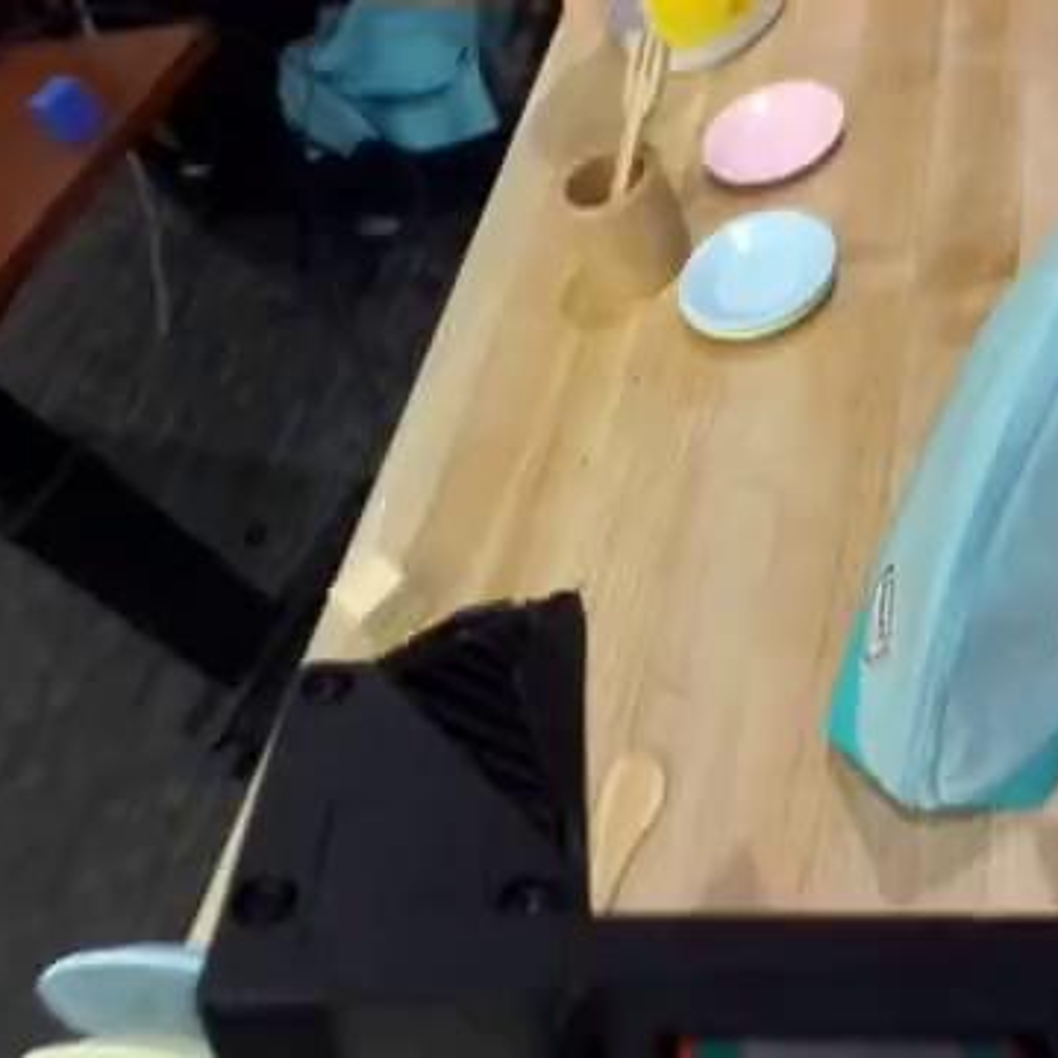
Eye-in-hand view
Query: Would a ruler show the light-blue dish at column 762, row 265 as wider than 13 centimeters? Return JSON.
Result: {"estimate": false}
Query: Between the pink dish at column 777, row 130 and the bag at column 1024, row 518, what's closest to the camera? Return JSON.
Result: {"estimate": "bag"}
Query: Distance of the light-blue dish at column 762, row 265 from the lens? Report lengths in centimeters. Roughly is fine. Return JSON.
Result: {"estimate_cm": 54}
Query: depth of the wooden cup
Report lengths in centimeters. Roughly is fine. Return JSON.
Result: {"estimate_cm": 54}
